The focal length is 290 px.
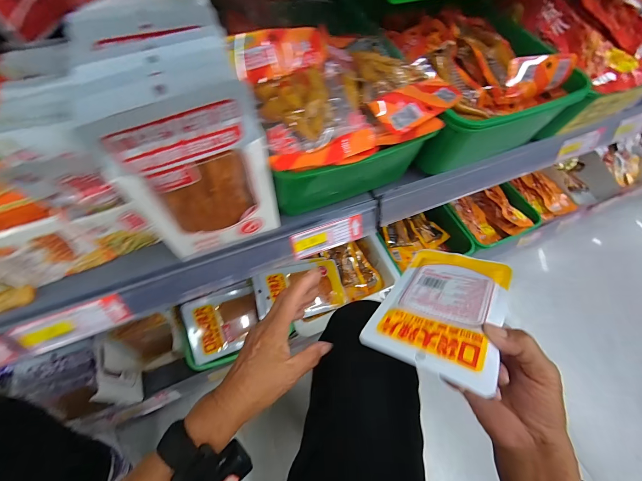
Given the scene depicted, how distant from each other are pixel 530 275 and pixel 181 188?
1050 millimetres

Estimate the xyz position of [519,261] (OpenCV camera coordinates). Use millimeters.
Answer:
(621, 67, 894)

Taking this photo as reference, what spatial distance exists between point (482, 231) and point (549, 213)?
0.685 feet

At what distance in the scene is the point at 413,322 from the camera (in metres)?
0.268

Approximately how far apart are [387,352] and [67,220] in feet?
0.982

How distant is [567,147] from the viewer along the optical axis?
0.460 m

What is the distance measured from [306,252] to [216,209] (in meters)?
0.136

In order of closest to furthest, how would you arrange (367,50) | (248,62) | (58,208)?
(58,208)
(248,62)
(367,50)

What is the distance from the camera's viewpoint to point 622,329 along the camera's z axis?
806 mm

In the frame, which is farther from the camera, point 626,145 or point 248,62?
point 626,145

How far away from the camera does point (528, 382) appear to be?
0.763 feet

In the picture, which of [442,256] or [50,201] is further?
[442,256]

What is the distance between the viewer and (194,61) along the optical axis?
210mm

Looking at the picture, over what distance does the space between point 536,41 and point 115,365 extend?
81.6 cm

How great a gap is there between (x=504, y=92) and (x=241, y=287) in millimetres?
533

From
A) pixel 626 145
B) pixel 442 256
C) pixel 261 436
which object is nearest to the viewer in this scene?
pixel 442 256

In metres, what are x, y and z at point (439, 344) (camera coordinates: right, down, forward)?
(0.101, 0.089, 0.242)

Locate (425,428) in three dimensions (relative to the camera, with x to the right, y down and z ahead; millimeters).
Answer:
(248, 445, 675)

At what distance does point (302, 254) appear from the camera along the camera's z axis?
36.4 cm

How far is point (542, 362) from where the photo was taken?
22.9cm

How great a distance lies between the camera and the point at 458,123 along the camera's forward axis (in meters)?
0.309

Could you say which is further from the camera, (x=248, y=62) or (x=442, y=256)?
(x=442, y=256)

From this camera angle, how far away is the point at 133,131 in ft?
0.604
